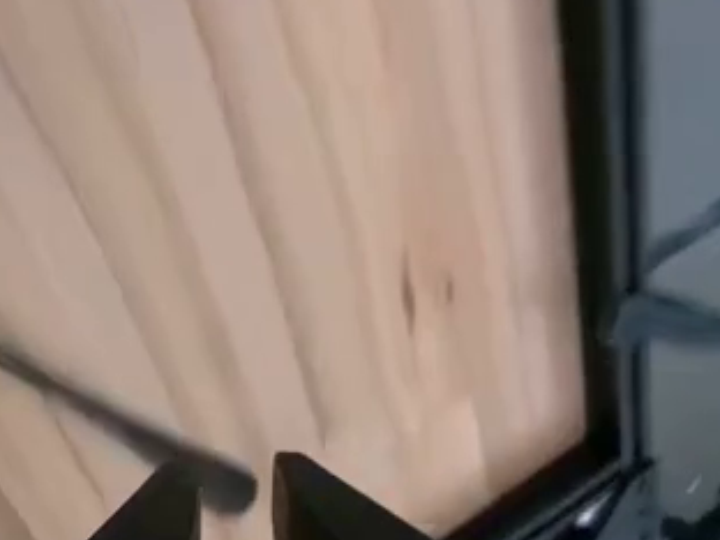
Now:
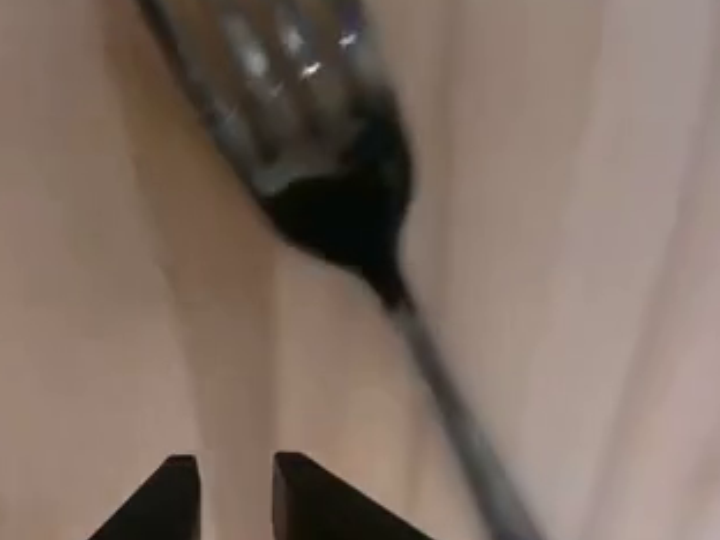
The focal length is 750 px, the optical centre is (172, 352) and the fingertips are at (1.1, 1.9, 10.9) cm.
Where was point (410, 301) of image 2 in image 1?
out of view
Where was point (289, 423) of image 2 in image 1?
out of view
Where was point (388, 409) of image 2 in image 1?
[22, 406]
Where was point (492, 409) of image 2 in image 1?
[78, 373]
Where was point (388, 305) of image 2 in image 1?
out of view
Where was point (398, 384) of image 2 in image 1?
[18, 390]
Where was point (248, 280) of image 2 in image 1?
out of view
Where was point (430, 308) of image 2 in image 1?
[6, 343]
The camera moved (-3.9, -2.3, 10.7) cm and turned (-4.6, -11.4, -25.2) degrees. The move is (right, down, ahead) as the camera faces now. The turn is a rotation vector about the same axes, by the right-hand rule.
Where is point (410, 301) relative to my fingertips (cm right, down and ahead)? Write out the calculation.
Match in image 1: out of view, so can't triangulate
Depth ≈ 12.4 cm
Right of the camera = (x - centre x) * depth / focal length = (410 - 172) * 12.4 / 750 = 3.9 cm
Down from the camera = (y - centre y) * depth / focal length = (301 - 352) * 12.4 / 750 = -0.8 cm
From the fingertips = (right, down, depth) - fingertips = (3.9, -0.8, 12.4) - (1.1, 1.9, 10.9) = (2.8, -2.7, 1.5) cm
Between the fingers? no
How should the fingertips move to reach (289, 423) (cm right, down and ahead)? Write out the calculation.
Match in image 1: out of view, so can't triangulate
Depth ≈ 13.7 cm
Right of the camera = (x - centre x) * depth / focal length = (289 - 172) * 13.7 / 750 = 2.1 cm
Down from the camera = (y - centre y) * depth / focal length = (423 - 352) * 13.7 / 750 = 1.3 cm
From the fingertips = (right, down, depth) - fingertips = (2.1, 1.3, 13.7) - (1.1, 1.9, 10.9) = (1.0, -0.6, 2.8) cm
Between the fingers? no
